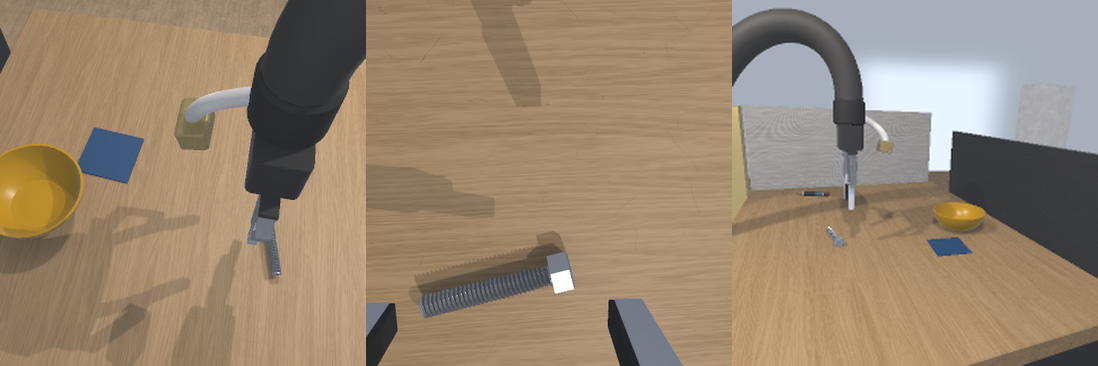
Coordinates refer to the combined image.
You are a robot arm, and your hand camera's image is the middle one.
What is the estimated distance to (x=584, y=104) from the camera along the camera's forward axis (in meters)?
0.184

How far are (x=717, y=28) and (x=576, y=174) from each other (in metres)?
0.096

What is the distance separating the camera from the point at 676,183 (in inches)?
7.80

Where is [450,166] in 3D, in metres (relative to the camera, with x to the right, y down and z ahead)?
(-0.048, -0.008, 0.187)

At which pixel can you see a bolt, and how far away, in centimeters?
(501, 287), 19.1 centimeters

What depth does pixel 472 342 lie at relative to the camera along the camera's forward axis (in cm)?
21.2

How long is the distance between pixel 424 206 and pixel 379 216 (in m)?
0.023

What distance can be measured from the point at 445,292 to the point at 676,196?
12.8 centimetres

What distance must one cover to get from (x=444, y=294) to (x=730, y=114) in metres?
0.169

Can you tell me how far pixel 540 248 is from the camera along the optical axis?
201 millimetres

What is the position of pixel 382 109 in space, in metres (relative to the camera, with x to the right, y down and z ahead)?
(-0.077, -0.034, 0.178)

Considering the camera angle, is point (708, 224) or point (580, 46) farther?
point (708, 224)

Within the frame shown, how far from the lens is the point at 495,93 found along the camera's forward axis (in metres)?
0.180

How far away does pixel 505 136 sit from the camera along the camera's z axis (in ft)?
0.608

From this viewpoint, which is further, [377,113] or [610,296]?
[610,296]

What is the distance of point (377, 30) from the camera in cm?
16.9

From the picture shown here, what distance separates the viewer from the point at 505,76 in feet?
0.585
